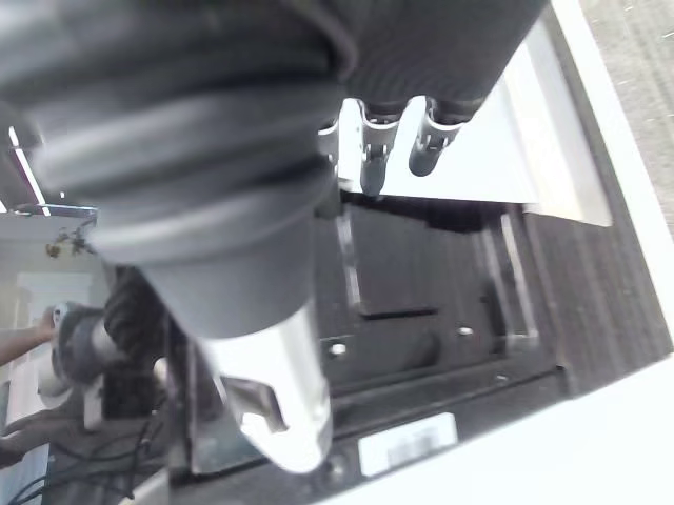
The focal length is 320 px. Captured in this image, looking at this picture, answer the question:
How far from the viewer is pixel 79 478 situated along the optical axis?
0.092 metres

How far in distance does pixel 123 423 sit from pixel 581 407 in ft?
0.679

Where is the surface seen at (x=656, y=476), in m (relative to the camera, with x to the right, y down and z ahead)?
(0.184, 0.118, 0.171)

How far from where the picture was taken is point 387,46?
0.199 ft

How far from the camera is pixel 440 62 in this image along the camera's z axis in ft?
0.217

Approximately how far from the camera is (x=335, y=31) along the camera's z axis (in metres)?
0.048

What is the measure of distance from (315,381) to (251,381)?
1.7 cm

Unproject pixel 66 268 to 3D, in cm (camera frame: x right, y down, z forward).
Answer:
(-9.1, 0.1, 11.1)

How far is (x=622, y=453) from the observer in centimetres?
16.7

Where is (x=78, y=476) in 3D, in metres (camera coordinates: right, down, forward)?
(-0.073, 0.062, 0.092)

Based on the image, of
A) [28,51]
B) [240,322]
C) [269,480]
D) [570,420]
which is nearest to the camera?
[28,51]

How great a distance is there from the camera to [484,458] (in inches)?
5.49

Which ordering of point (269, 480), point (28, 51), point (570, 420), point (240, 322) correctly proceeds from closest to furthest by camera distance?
point (28, 51), point (240, 322), point (269, 480), point (570, 420)

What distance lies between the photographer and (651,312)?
191 millimetres

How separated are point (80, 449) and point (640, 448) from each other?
0.264 meters

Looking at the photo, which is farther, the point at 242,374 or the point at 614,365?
the point at 614,365

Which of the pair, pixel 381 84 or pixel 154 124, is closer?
pixel 154 124

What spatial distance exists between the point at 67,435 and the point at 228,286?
9.1 centimetres

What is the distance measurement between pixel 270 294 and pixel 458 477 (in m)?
0.130

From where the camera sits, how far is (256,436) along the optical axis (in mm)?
78

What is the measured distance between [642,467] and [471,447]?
120 millimetres

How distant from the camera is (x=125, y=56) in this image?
0.123 ft
